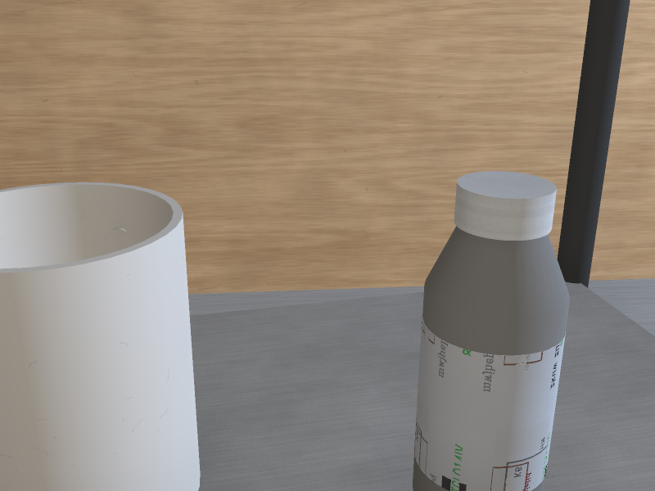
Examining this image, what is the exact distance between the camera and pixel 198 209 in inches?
29.96

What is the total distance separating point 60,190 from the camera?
10.59 inches

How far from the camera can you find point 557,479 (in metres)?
0.277

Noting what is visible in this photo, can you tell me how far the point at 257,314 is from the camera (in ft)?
1.321

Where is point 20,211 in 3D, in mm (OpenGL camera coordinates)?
(-110, 12, -266)

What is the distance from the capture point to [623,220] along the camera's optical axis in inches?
31.98

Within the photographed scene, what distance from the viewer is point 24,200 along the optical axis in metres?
0.265

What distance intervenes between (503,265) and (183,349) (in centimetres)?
10.5

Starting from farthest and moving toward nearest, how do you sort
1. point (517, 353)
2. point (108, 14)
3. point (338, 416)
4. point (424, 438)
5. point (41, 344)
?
point (108, 14) > point (338, 416) > point (424, 438) > point (517, 353) > point (41, 344)

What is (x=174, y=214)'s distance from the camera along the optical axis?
238 millimetres

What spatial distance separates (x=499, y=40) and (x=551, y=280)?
55.5cm

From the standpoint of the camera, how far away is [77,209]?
272mm

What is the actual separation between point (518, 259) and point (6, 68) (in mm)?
616

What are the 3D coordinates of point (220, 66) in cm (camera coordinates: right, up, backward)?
(-10.2, 17.1, -71.2)

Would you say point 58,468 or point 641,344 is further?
point 641,344

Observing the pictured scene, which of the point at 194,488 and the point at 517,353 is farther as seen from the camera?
the point at 194,488

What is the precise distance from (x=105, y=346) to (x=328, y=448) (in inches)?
4.58
